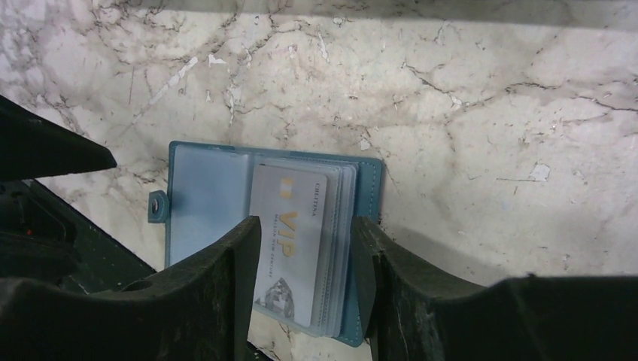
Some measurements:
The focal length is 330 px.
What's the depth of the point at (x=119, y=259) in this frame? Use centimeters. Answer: about 29.5 cm
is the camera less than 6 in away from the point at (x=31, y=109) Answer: no
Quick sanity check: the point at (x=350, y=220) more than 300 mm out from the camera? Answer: no
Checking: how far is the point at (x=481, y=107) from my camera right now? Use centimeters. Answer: about 15.1 cm
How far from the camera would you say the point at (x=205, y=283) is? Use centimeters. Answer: about 7.7 cm
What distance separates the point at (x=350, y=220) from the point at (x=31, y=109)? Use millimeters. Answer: about 416 mm
